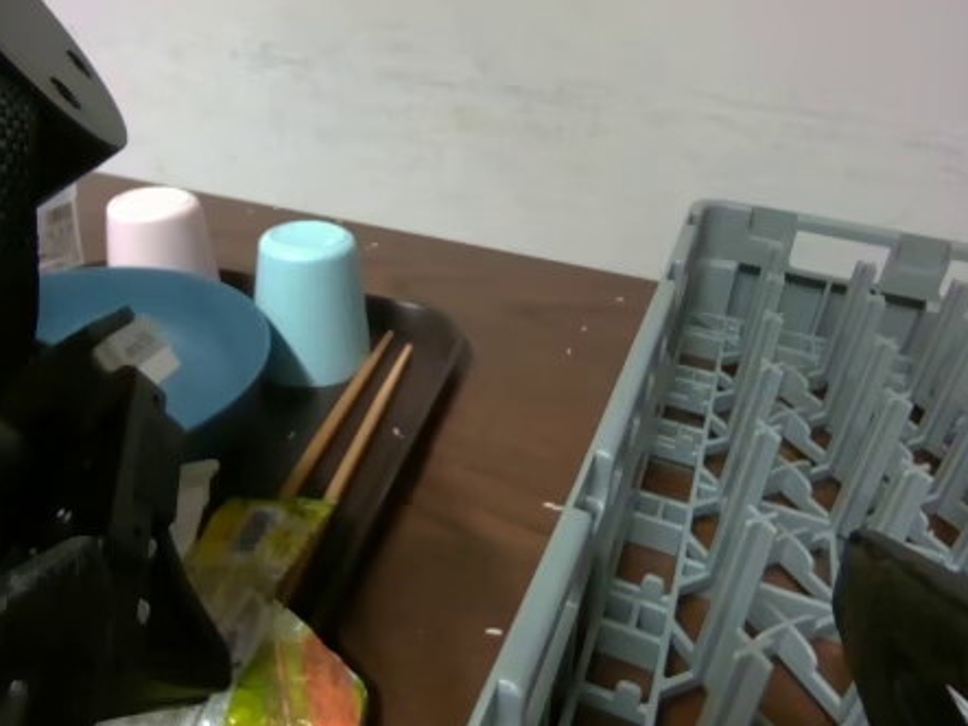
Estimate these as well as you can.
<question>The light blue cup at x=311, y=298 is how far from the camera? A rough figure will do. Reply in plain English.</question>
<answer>Along the camera's viewing axis, the light blue cup at x=311, y=298 is 408 millimetres out.</answer>
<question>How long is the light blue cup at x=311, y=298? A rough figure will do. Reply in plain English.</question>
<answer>A ruler laid along the light blue cup at x=311, y=298 would read about 100 millimetres.</answer>
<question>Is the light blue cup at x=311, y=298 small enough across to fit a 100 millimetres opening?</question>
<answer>yes</answer>
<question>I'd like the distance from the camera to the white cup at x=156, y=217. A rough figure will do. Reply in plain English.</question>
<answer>The white cup at x=156, y=217 sits 440 millimetres from the camera.</answer>
